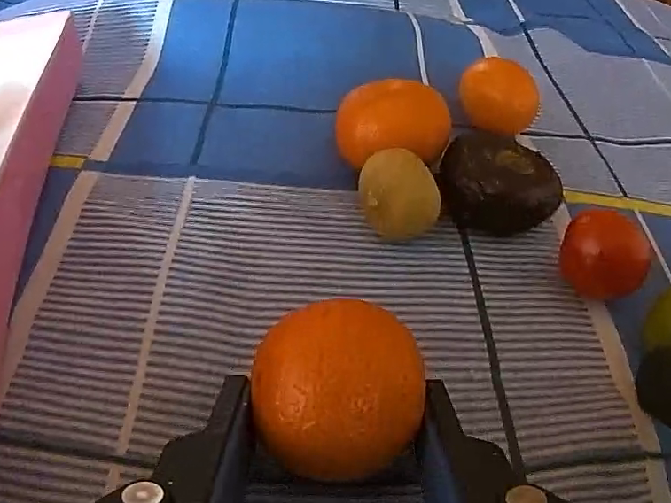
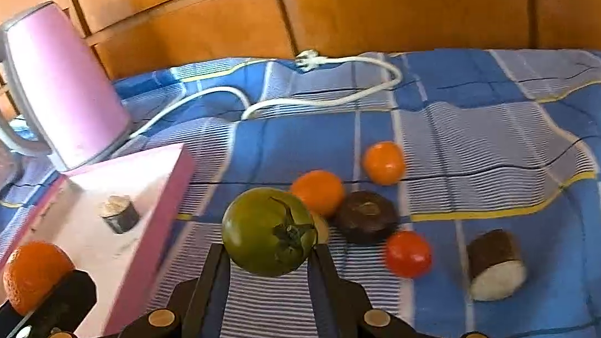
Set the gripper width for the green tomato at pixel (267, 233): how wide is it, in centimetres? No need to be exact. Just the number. 3
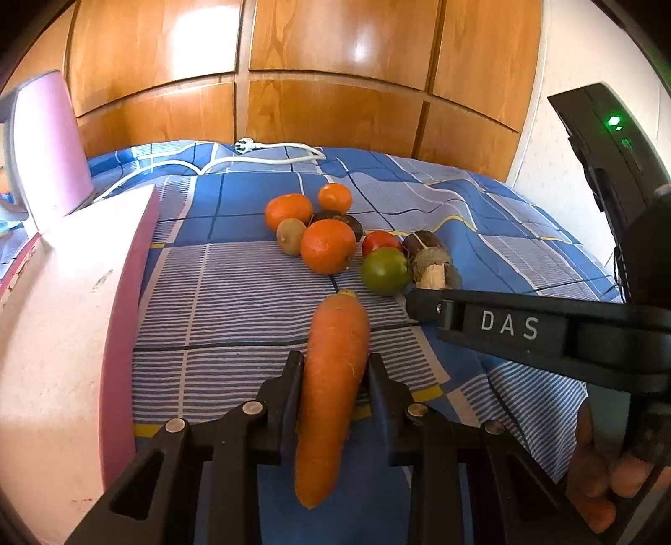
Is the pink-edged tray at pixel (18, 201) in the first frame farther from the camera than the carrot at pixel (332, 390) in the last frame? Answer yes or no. yes
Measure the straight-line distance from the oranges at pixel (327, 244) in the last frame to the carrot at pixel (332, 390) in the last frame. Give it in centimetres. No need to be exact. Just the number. 10
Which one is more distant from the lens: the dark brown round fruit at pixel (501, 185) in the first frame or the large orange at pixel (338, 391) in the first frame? dark brown round fruit
